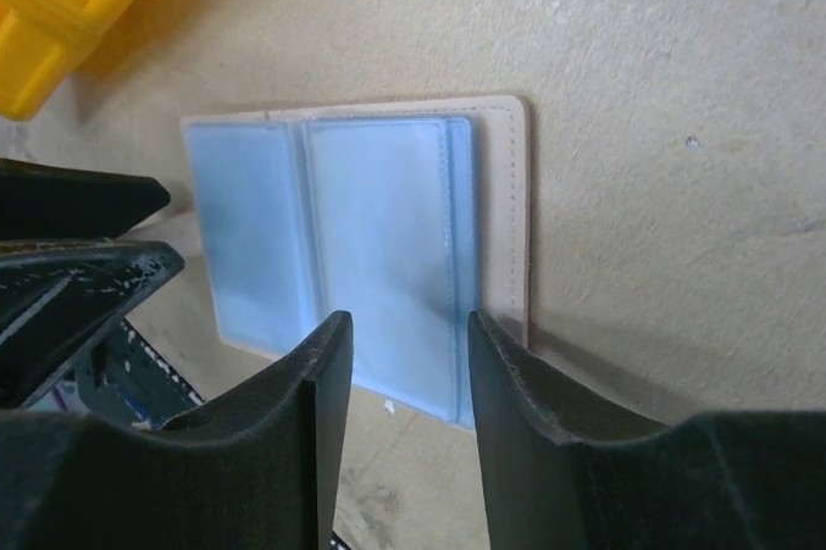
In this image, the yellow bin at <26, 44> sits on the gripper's left.
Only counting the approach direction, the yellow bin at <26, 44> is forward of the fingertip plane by 0.134m.
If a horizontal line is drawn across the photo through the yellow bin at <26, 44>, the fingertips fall below it.
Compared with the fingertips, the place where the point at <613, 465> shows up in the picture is lower.
